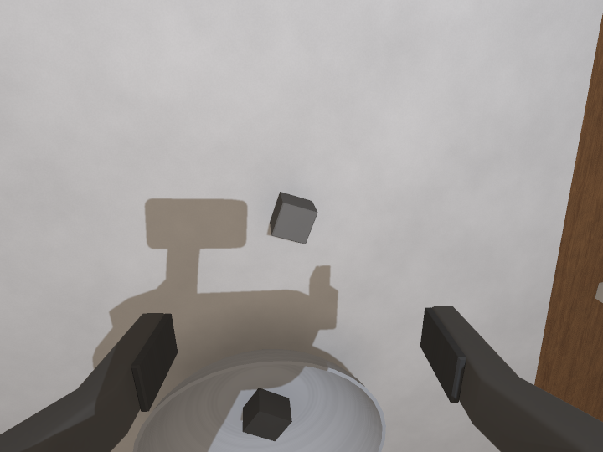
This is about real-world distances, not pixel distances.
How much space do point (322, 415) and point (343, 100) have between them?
281 mm

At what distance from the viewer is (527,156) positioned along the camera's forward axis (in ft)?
0.80

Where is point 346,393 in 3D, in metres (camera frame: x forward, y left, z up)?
(0.291, -0.039, -0.148)

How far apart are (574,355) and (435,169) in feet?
7.17

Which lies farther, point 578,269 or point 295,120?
point 578,269

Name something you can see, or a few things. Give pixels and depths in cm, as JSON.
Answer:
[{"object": "bowl", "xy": [224, 398], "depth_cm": 29.5}, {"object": "cube", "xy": [292, 218], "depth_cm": 21.2}, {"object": "block", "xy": [266, 414], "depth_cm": 27.7}]

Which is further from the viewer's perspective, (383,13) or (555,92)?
(555,92)

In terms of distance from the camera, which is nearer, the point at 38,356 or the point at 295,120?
the point at 295,120

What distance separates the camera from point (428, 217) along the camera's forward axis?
0.833 feet

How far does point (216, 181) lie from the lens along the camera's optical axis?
8.66 inches

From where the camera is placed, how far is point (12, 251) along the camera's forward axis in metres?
0.22

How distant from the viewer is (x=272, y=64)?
0.20 m

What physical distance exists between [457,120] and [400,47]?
0.06 metres

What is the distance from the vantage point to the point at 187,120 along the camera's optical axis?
0.20 meters

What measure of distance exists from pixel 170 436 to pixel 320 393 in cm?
13.2

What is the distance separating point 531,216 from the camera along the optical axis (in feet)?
0.88

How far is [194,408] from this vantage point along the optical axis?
287mm

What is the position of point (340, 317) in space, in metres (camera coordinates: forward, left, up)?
(0.282, -0.033, -0.078)
